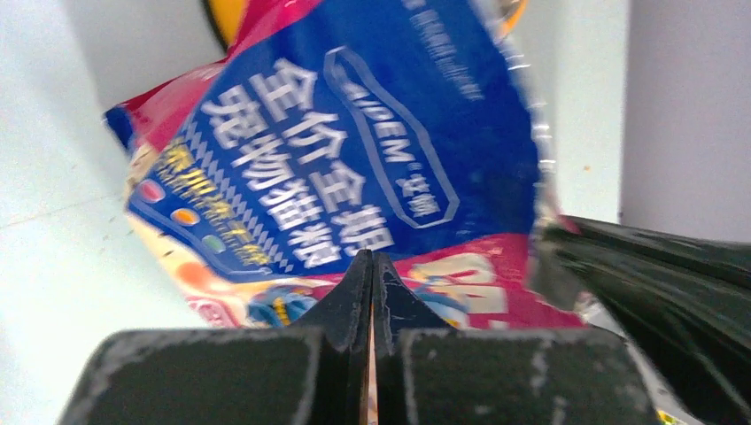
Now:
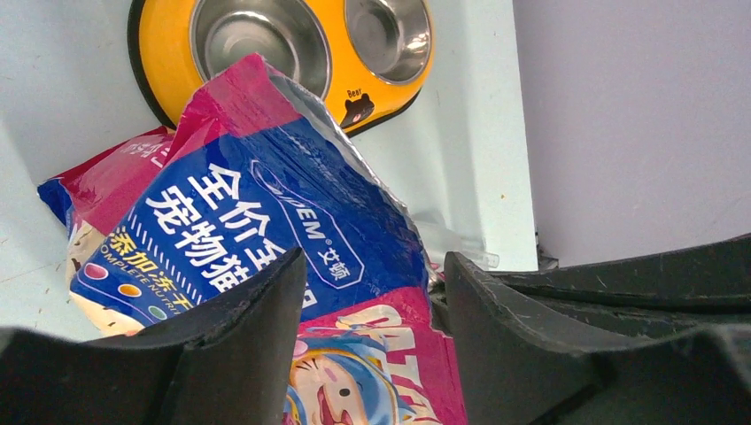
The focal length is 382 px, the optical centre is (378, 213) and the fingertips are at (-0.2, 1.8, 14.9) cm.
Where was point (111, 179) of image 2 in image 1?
[171, 101]
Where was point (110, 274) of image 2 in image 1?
[166, 196]
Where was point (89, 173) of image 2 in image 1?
[152, 100]
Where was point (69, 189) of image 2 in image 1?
[133, 115]
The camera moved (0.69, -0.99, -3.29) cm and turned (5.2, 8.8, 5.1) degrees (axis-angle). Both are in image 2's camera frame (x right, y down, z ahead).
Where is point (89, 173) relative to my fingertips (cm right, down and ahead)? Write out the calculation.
Same point in image 1: (152, 100)
Lens distortion: small
Corrected for the turn = (152, 100) rotated by (-5.2, -8.8, -5.1) degrees = (61, 151)
Shift in x = 61 - 89 = -28 px
Pixels from centre = 61 - 378 = -317 px
Depth = (focal length × move right - pixels from centre × move ahead) / shift = (382 × 0.69 - (-317) × (-3.29)) / (-28) = (263.58 - 1042.93) / (-28) = -779.35 / (-28) = 27.8 cm
Right of the camera ≈ -21.3 cm
Down from the camera ≈ -2.9 cm
Offset = (right, down, depth) - fingertips = (-21.3, -2.9, 27.8) - (-0.2, 1.8, 14.9) = (-21.1, -4.7, 12.9) cm
Is that point where the fingertips would close? no
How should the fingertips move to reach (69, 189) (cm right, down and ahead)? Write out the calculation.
Same point in image 1: (133, 115)
Lens distortion: small
Corrected for the turn = (133, 115) rotated by (-5.2, -8.8, -5.1) degrees = (39, 169)
Shift in x = 39 - 69 = -30 px
Pixels from centre = 39 - 378 = -339 px
Depth = (focal length × move right - pixels from centre × move ahead) / shift = (382 × 0.69 - (-339) × (-3.29)) / (-30) = (263.58 - 1115.31) / (-30) = -851.73 / (-30) = 28.4 cm
Right of the camera ≈ -23.3 cm
Down from the camera ≈ -1.8 cm
Offset = (right, down, depth) - fingertips = (-23.3, -1.8, 28.4) - (-0.2, 1.8, 14.9) = (-23.1, -3.6, 13.5) cm
Is that point where the fingertips would close? no
